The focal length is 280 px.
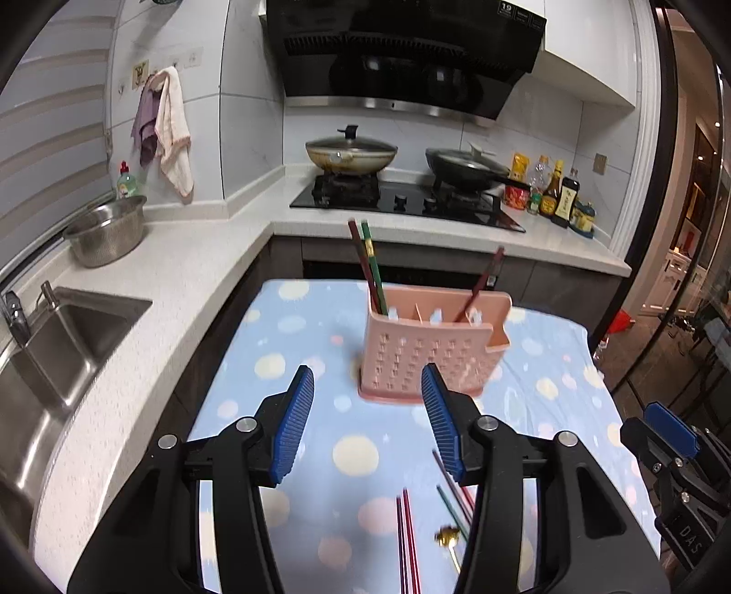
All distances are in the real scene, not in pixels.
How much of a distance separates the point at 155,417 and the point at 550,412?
0.56m

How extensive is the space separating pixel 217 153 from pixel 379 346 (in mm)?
656

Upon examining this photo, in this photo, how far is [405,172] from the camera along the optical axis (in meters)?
1.16

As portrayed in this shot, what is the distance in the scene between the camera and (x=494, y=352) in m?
0.31

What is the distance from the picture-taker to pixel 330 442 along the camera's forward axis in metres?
0.30

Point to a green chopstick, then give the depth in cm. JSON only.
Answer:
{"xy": [375, 268], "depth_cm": 30.8}

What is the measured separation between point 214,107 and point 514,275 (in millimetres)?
988

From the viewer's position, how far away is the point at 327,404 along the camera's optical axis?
0.35m

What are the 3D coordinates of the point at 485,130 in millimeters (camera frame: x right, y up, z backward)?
(541, 751, -1032)

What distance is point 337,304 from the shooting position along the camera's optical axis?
511 millimetres

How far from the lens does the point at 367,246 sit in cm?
30.2

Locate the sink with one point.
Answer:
(59, 347)

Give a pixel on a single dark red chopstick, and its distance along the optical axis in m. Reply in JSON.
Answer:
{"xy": [484, 279], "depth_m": 0.325}

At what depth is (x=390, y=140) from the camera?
108.6cm

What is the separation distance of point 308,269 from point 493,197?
69.2 centimetres

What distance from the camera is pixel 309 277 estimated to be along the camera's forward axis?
82.4cm

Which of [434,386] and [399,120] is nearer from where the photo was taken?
[434,386]

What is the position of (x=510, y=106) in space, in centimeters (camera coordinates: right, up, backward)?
(66.2, 87.2, -94.4)

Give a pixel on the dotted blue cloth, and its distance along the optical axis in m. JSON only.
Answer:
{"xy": [297, 347], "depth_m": 0.420}

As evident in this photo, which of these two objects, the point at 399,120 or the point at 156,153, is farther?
the point at 399,120

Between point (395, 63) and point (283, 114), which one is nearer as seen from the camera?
point (395, 63)
